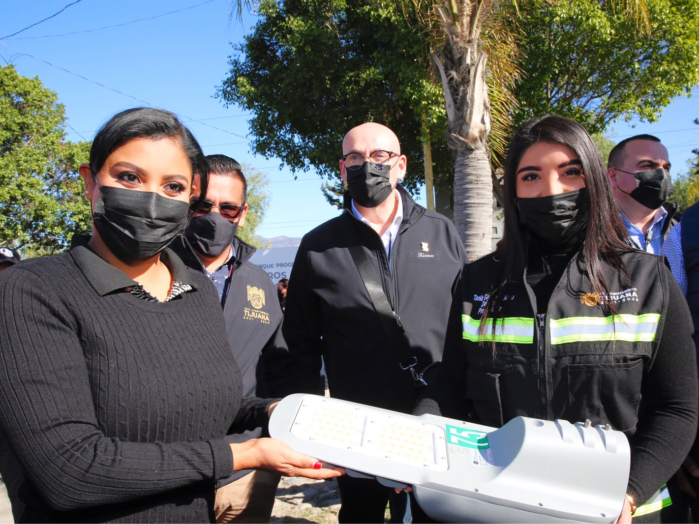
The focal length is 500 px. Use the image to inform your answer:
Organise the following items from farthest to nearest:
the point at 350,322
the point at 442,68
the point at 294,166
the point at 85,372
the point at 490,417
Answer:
the point at 294,166 > the point at 442,68 > the point at 350,322 > the point at 490,417 > the point at 85,372

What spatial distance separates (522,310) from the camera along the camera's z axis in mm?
1766

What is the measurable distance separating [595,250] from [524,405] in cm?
60

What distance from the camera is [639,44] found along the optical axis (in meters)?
12.0

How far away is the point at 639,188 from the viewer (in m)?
3.61

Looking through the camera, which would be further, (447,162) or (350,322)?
(447,162)

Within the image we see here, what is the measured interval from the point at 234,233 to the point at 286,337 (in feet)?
2.25

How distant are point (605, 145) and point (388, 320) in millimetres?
41250

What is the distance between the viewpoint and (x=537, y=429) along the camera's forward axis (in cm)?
143

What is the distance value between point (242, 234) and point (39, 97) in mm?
27688

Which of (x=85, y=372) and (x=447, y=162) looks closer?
(x=85, y=372)

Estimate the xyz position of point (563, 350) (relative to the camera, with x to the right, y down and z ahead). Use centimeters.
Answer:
(71, 30, 166)

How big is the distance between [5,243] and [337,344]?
721 inches

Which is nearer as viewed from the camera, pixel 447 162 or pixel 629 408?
pixel 629 408

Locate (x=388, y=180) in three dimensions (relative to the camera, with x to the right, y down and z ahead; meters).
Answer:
(0.23, -0.49, 3.00)

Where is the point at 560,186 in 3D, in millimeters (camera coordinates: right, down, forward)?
(770, -278, 1820)

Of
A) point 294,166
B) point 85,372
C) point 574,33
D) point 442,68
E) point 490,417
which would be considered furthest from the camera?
point 294,166

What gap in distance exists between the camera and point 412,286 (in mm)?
2758

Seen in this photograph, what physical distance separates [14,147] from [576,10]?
17.2 m

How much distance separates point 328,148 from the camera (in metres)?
13.8

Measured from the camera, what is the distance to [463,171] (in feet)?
19.5

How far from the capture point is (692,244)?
228cm

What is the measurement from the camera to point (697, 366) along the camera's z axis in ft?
7.01
